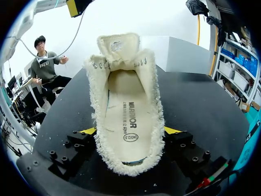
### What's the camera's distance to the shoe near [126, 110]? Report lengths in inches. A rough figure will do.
5 inches

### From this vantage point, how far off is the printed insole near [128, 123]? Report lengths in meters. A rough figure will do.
0.11 meters

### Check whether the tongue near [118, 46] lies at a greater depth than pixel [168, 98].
no

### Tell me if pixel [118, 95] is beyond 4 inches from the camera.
yes

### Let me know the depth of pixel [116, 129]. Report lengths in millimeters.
102 millimeters

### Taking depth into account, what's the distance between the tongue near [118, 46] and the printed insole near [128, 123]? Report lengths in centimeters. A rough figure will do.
15 centimeters

